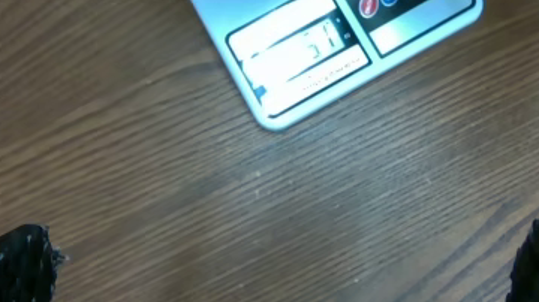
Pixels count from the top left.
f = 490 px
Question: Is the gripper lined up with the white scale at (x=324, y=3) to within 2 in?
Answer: Yep.

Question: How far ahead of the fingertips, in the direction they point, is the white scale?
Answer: Around 8.1 in.

